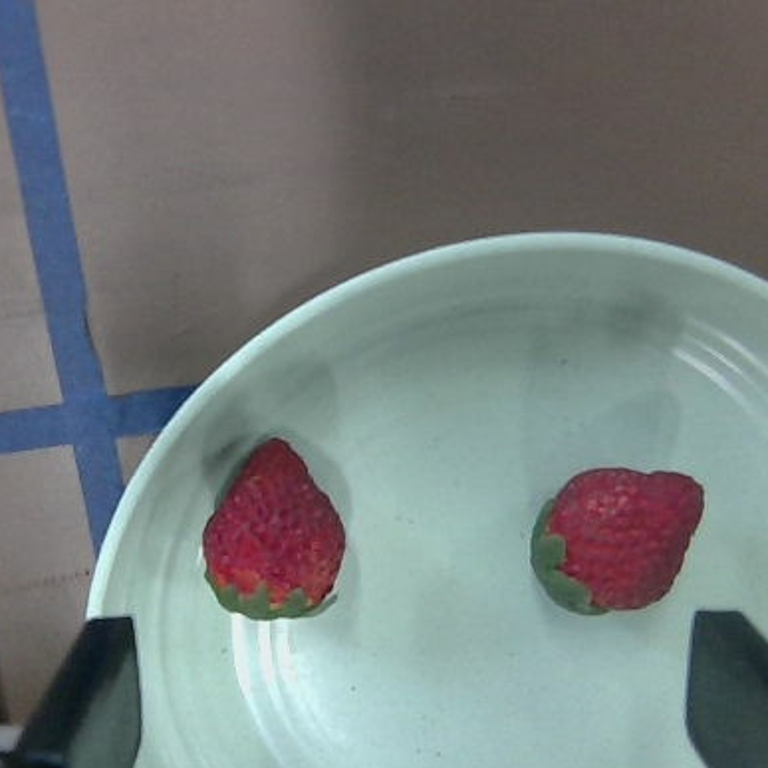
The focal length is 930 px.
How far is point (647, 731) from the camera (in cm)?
24.0
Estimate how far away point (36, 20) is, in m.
0.19
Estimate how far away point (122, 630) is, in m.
0.14
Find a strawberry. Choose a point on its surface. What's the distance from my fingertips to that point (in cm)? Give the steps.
Where the fingertips would meet: pixel (412, 635), depth ≈ 15.9 cm
Strawberry: pixel (614, 532), depth ≈ 19.7 cm
Ahead = object depth − fingertip depth = 19.7 − 15.9 = 3.8 cm
Right of the fingertips ≈ 4.6 cm
Down from the fingertips ≈ -1.2 cm
Distance = √(ahead² + right² + down²) = √(3.8² + 4.6² + (-1.2)²) = 6.1 cm
